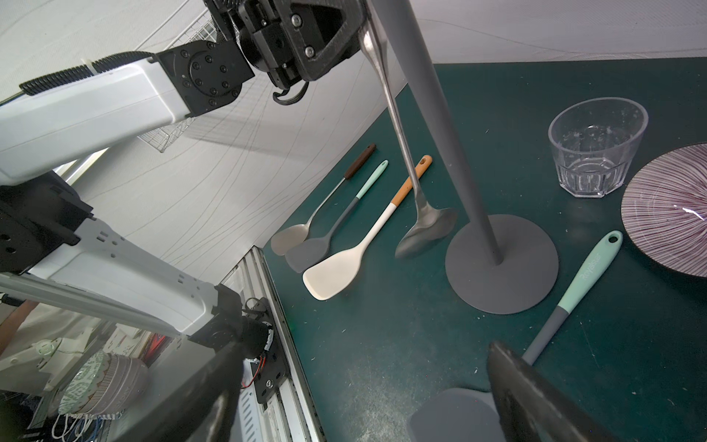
(1) Forward distance along the tool axis, fingertips to the spatula near (327, 278)? Reply in plain English.
Solution: Still 12.2 inches.
(2) Is the spatula near (327, 278) left or right of the robot hand? Reply in plain English.
Solution: Left, I think.
